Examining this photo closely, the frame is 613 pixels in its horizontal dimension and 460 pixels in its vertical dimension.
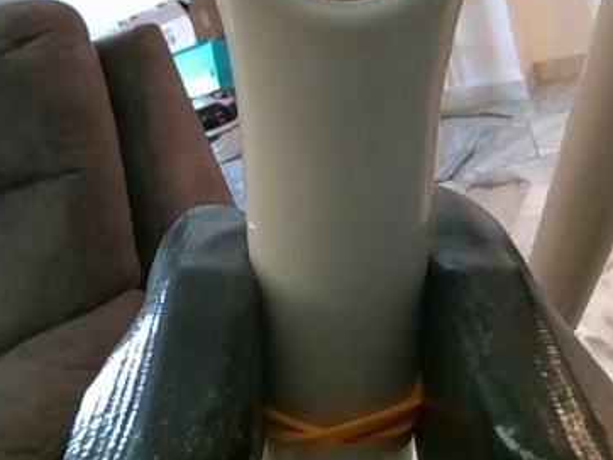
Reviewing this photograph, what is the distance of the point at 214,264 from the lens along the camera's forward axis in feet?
0.239

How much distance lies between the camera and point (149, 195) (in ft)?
3.011

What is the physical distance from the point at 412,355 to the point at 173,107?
35.59 inches

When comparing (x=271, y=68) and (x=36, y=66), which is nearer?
(x=271, y=68)

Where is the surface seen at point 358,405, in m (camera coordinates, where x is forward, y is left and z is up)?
(0.080, -0.006, -0.020)

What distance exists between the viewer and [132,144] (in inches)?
35.65

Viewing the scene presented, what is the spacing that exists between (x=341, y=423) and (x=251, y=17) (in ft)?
0.152

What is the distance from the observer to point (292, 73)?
2.50 inches

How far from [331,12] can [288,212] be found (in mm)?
20

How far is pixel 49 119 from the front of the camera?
0.821m

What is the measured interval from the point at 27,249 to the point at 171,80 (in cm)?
29.9

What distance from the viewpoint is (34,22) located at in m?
0.833

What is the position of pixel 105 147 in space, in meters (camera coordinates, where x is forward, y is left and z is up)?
(0.863, 0.255, 0.104)

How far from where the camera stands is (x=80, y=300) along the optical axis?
2.809ft

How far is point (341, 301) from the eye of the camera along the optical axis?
0.238ft

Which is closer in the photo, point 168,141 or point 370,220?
point 370,220

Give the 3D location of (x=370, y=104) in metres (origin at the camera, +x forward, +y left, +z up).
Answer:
(0.064, -0.006, 0.012)

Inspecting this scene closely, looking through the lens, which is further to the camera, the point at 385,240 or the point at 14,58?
the point at 14,58

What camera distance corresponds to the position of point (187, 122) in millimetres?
962
